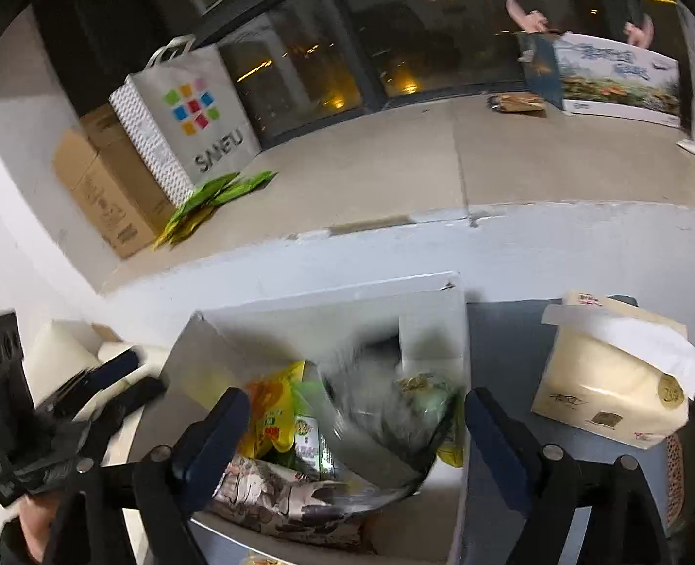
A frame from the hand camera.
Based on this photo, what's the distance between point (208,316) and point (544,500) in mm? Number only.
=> 338
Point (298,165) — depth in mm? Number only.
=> 528
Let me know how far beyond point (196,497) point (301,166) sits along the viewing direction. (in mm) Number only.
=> 449
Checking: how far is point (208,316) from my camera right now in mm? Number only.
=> 313
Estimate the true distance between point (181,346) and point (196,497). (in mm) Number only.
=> 261
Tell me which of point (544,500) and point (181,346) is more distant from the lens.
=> point (181,346)
